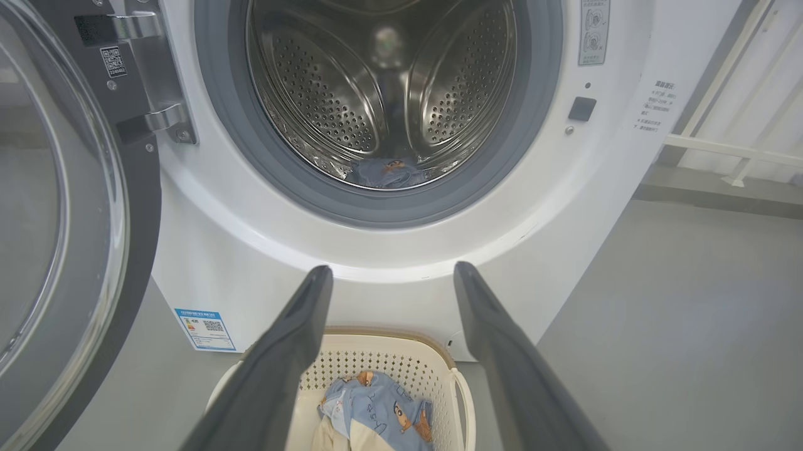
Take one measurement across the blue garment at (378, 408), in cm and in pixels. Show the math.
True size ≈ 15.2 cm
Endpoints: (326, 394), (430, 423)
Apparent size = √((430 - 326)² + (423 - 394)²) = 108 px
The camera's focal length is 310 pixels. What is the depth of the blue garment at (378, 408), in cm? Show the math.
Depth = focal length · true size / apparent size = 310 · 15.2 / 108 = 43.6 cm
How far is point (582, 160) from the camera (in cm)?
32.0
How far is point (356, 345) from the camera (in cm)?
44.0
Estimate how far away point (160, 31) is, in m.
0.239
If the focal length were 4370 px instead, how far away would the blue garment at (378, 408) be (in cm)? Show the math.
Depth = focal length · true size / apparent size = 4370 · 15.2 / 108 = 615.0 cm
